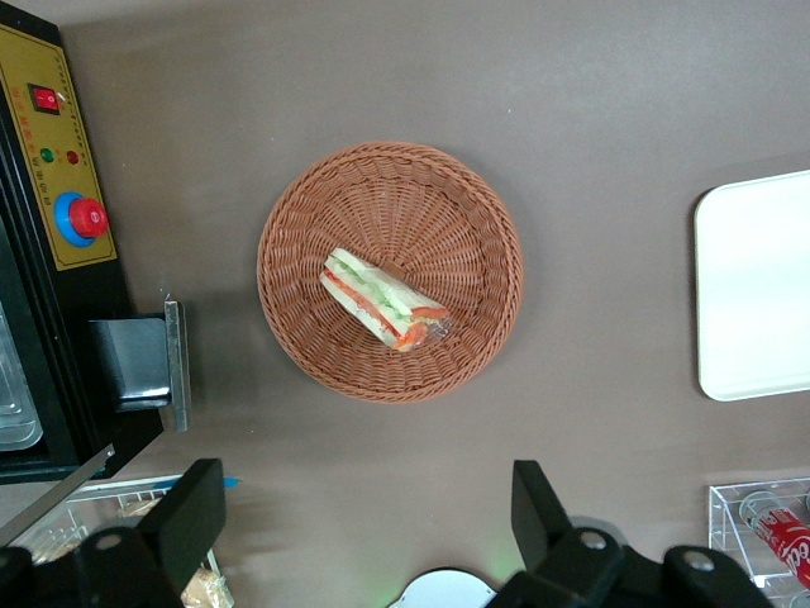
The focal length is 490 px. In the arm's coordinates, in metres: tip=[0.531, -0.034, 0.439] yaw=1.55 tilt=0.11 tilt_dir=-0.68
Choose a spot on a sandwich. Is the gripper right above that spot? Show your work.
Sandwich: pixel (382, 303)
Spot straight below the gripper: (419, 266)
Gap right in the image ≈ -0.033 m
Gap up in the image ≈ -0.025 m
Image right, in the arm's axes = (cos(yaw), sin(yaw)) = (cos(1.55), sin(1.55)) = (0.021, 1.000)
Image up, in the arm's axes = (-sin(yaw), cos(yaw)) = (-1.000, 0.021)
Move = gap right × image right + gap up × image up = -0.033 × (0.021, 1.000) + (-0.025) × (-1.000, 0.021) = (0.024, -0.034) m
Target = tip + move = (0.531, -0.034) + (0.024, -0.034) = (0.555, -0.068) m
Length of the move = √(0.024² + (-0.034)²) = 0.042 m
Lined up (within 0.02 m)? 0.042 ≥ 0.02, so no
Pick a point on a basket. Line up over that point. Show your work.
Basket: pixel (305, 253)
Spot straight below the gripper: (419, 266)
Gap right in the image ≈ -0.133 m
Gap up in the image ≈ 0.014 m
Image right, in the arm's axes = (cos(yaw), sin(yaw)) = (cos(1.55), sin(1.55)) = (0.021, 1.000)
Image up, in the arm's axes = (-sin(yaw), cos(yaw)) = (-1.000, 0.021)
Move = gap right × image right + gap up × image up = -0.133 × (0.021, 1.000) + 0.014 × (-1.000, 0.021) = (-0.017, -0.133) m
Target = tip + move = (0.531, -0.034) + (-0.017, -0.133) = (0.514, -0.167) m
Length of the move = √((-0.017)² + (-0.133)²) = 0.134 m
Already lined up (within 0.02 m)? 0.134 ≥ 0.02, so no
